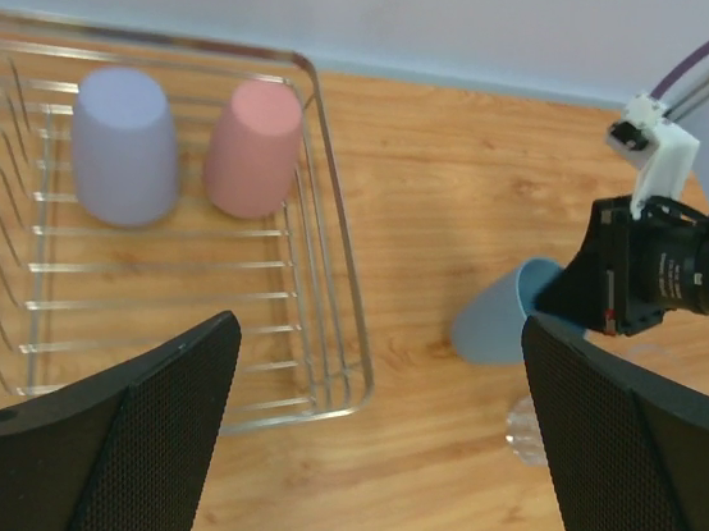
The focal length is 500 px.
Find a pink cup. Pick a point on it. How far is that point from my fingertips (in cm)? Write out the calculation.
Where the fingertips would meet: at (379, 324), depth ≈ 14.9 cm
Pink cup: at (251, 161), depth ≈ 37.5 cm
Forward = object depth - fingertip depth = 37.5 - 14.9 = 22.6 cm
Right of the fingertips ≈ -9.8 cm
Down from the fingertips ≈ -9.1 cm
Distance = sqrt(forward^2 + right^2 + down^2) = sqrt(22.6^2 + (-9.8)^2 + (-9.1)^2) = 26.3 cm
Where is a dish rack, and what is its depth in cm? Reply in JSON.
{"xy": [72, 296], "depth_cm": 38.3}
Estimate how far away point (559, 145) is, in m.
0.694
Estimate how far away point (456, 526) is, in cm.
41.9
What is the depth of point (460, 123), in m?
0.635
